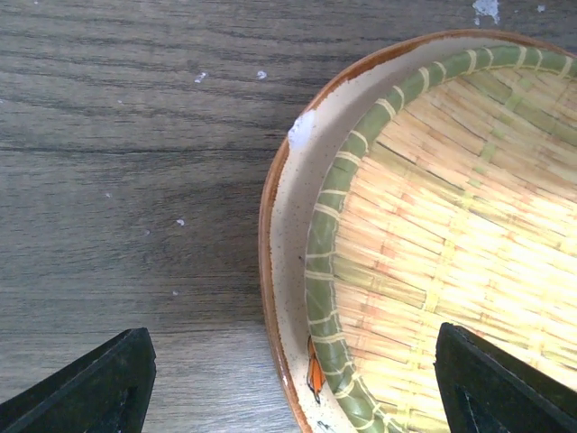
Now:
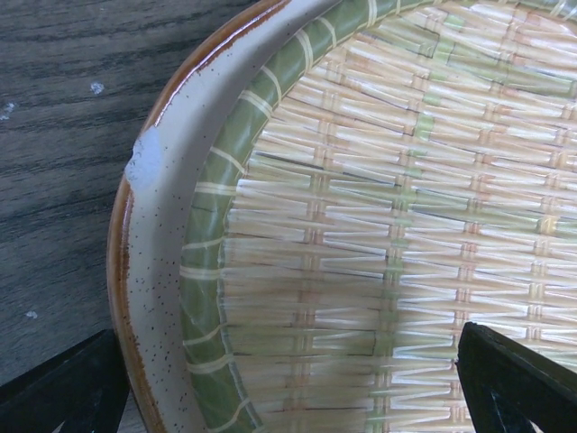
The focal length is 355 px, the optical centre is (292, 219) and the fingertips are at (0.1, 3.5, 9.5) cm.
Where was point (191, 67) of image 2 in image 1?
[345, 76]
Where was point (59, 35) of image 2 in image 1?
[245, 34]
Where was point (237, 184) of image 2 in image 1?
[361, 159]
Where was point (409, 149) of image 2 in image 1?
[475, 165]
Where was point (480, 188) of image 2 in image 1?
[520, 206]
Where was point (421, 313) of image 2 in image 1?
[461, 288]
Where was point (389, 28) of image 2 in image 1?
[479, 78]
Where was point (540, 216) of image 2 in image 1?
[562, 238]
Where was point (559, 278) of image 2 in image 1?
[569, 288]
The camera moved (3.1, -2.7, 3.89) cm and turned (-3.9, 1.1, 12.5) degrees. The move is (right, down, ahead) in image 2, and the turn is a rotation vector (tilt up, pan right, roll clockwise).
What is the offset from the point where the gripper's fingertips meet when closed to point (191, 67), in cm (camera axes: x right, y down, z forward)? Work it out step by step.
In image 1: (345, 76)
Lens distortion: small
With the camera's turn undone = (345, 76) rotated by (3.9, -1.1, -12.5) degrees = (304, 40)
Shift in x = 304 − 191 = 113 px
Pixels from centre = 304 − 292 = 12 px
Depth = (focal length × move right − pixels from centre × move ahead) / shift = (355 × 3.1 − 12 × 3.89) / 113 = (1100.5 − 46.68) / 113 = 1053.82 / 113 = 9.3 cm
Right of the camera = (x − centre x) × depth / focal length = (191 − 292) × 9.3 / 355 = -2.6 cm
Down from the camera = (y − centre y) × depth / focal length = (67 − 219) × 9.3 / 355 = -4.0 cm
Offset = (right, down, depth) − fingertips = (-2.6, -4.0, 9.3) − (0.1, 3.5, 9.5) = (-2.7, -7.5, -0.2) cm
Would closing now pinch that exact spot? no
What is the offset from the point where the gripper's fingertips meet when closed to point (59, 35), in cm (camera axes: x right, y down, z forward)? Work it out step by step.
In image 1: (245, 34)
Lens distortion: small
With the camera's turn undone = (245, 34) rotated by (3.9, -1.1, -12.5) degrees = (193, 18)
Shift in x = 193 − 59 = 134 px
Pixels from centre = 193 − 292 = -99 px
Depth = (focal length × move right − pixels from centre × move ahead) / shift = (355 × 3.1 − (-99) × 3.89) / 134 = (1100.5 − (-385.11)) / 134 = 1485.61 / 134 = 11.1 cm
Right of the camera = (x − centre x) × depth / focal length = (59 − 292) × 11.1 / 355 = -7.3 cm
Down from the camera = (y − centre y) × depth / focal length = (35 − 219) × 11.1 / 355 = -5.8 cm
Offset = (right, down, depth) − fingertips = (-7.3, -5.8, 11.1) − (0.1, 3.5, 9.5) = (-7.4, -9.3, 1.6) cm
Would closing now pinch that exact spot? no
